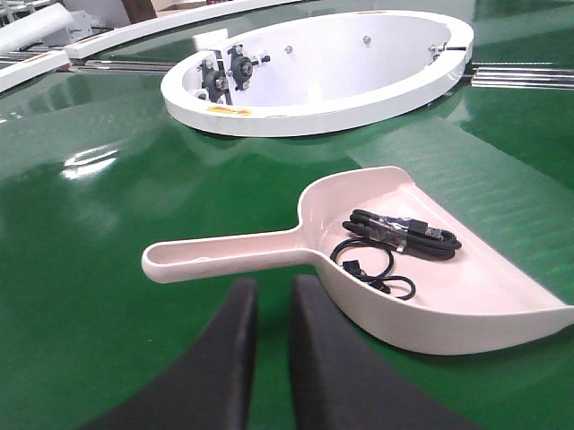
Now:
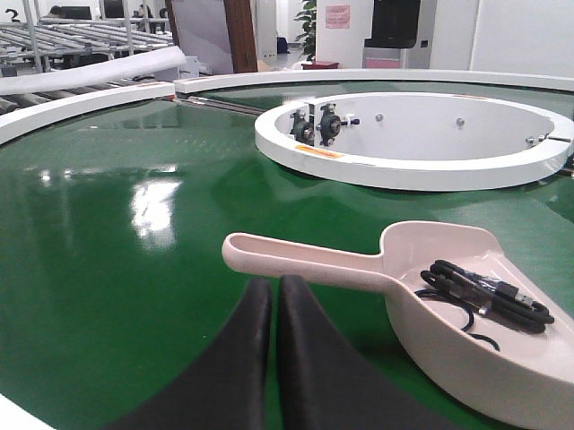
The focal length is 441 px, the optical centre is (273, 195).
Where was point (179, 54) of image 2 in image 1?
[64, 12]
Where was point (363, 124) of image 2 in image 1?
[274, 59]
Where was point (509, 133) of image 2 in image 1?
[413, 45]
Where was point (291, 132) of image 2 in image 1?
[203, 85]
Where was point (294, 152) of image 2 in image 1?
[206, 115]
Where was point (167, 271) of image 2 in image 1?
[100, 279]
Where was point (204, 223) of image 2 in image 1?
[128, 214]
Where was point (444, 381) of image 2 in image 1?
[372, 329]
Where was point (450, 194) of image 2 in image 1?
[363, 129]
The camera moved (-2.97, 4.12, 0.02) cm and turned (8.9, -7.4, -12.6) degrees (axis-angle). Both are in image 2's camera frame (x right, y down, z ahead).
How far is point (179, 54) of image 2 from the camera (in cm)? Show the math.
In image 1: (64, 12)
Lens distortion: small
Corrected for the turn = (64, 12) rotated by (-8.9, 7.4, 12.6) degrees = (172, 63)
Parallax in y = 63 - 54 = 9 px, too small to triangulate
Depth: about 178.3 cm
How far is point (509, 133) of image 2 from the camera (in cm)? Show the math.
In image 1: (413, 45)
Lens distortion: small
Corrected for the turn = (413, 45) rotated by (-8.9, 7.4, 12.6) degrees = (495, 152)
Parallax in y = 152 - 133 = 19 px
Pixels from centre = 152 - 195 = -43 px
Depth = (focal length * move down - pixels from centre * move ahead) / parallax = (441 * 4.12 - (-43) * 0.02) / 19 = (1816.92 - (-0.86)) / 19 = 1817.78 / 19 = 95.7 cm
